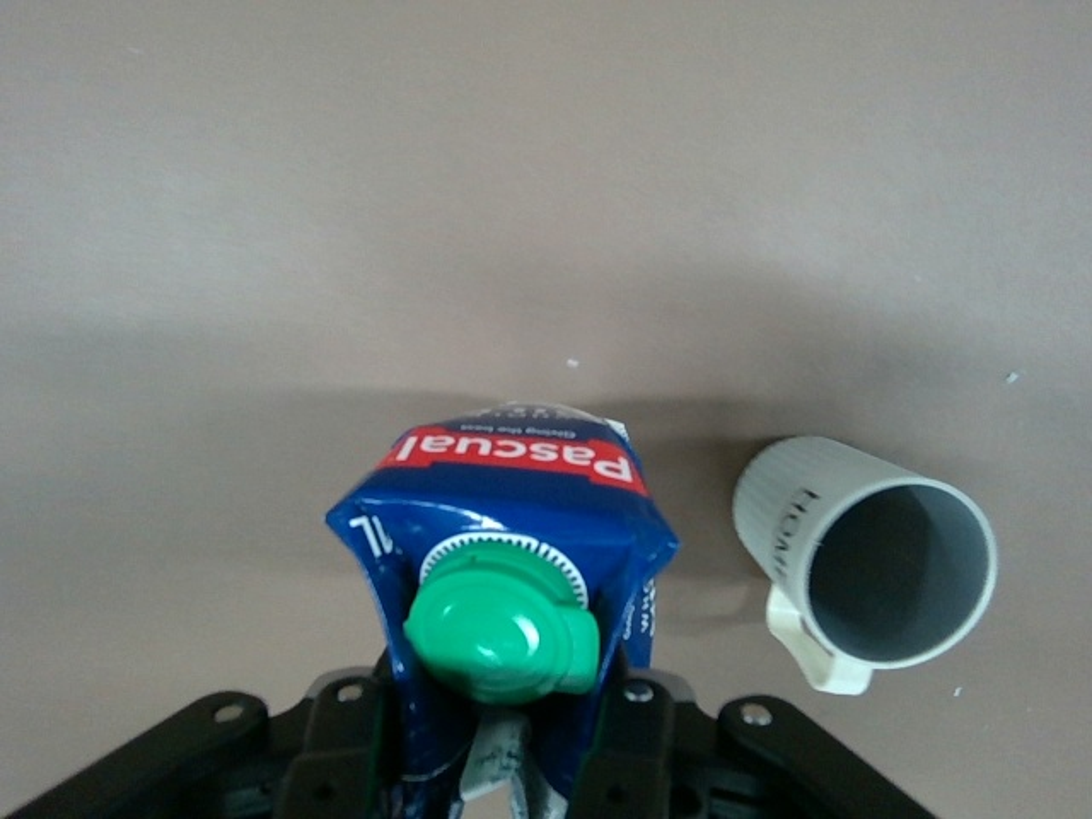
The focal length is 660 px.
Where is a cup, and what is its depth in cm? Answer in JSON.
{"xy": [915, 572], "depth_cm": 30.5}
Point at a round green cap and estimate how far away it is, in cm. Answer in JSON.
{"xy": [499, 627], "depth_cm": 11.4}
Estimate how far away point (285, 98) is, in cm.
31.3
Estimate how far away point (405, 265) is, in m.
0.328
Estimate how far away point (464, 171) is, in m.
0.321
